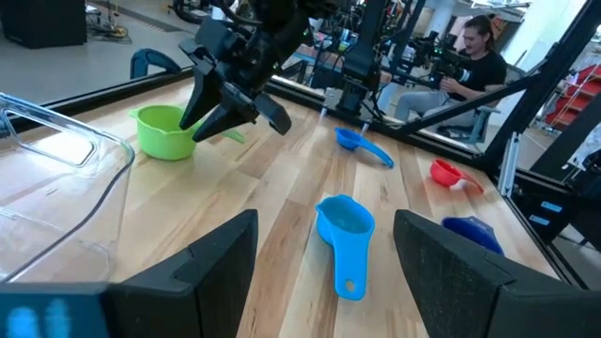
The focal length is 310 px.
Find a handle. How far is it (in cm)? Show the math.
Location: (351, 243)
Edge pixels: (334, 262), (366, 264)
Size in pixels = √((366 - 334)² + (264 - 262)²) = 32 px
True size ≈ 3.3 cm
Depth = focal length · true size / size in pixels = 310 · 3.3 / 32 = 32.0 cm
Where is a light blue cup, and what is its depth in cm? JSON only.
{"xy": [345, 220], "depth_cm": 36.8}
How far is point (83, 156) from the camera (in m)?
0.356
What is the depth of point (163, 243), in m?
0.284
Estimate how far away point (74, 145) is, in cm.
36.6
